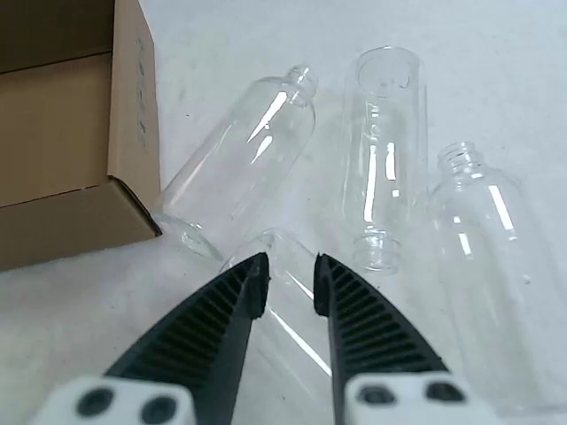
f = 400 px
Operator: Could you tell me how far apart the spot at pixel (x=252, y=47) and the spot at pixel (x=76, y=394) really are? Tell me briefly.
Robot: 258 millimetres or so.
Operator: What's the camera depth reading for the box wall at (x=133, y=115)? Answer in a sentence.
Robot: It's about 200 millimetres away.
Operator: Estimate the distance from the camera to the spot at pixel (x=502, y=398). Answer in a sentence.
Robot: The spot at pixel (x=502, y=398) sits about 167 millimetres away.
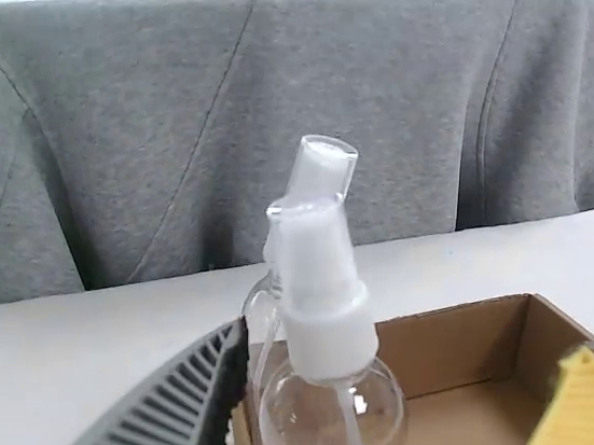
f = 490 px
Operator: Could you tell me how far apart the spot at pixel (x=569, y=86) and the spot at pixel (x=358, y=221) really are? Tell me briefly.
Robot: 205 millimetres or so.
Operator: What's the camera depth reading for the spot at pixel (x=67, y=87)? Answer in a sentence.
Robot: It's about 328 millimetres away.
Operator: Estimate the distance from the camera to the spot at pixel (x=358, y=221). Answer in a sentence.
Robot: The spot at pixel (x=358, y=221) sits about 403 millimetres away.
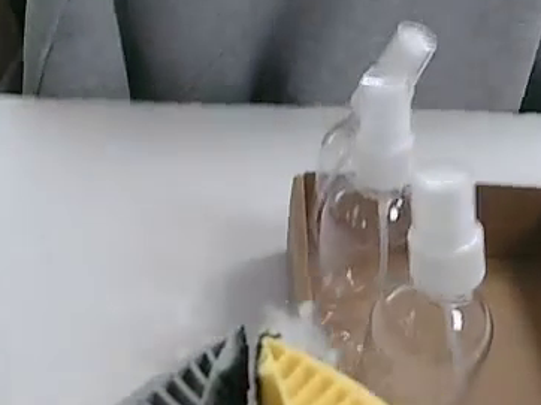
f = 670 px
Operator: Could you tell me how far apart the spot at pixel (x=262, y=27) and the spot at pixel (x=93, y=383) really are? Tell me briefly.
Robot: 283 millimetres or so.
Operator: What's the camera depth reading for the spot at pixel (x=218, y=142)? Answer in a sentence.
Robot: It's about 460 millimetres away.
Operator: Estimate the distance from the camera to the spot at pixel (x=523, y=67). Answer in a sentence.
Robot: The spot at pixel (x=523, y=67) sits about 495 millimetres away.
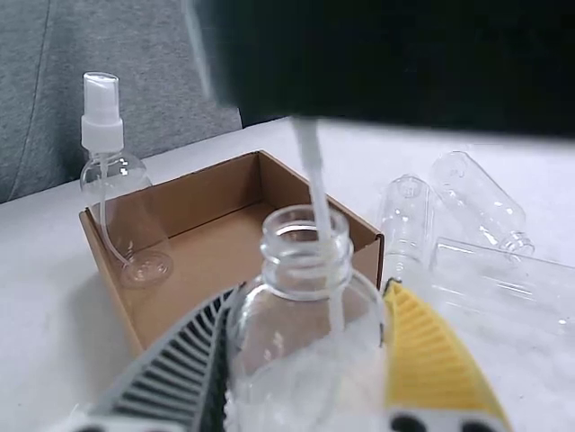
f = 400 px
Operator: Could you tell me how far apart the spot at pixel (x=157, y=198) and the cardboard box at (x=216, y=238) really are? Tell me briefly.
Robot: 57 millimetres or so.
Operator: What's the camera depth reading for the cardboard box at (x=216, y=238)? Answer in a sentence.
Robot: It's about 339 millimetres away.
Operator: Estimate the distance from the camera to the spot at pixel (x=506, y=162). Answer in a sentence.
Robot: The spot at pixel (x=506, y=162) sits about 397 millimetres away.
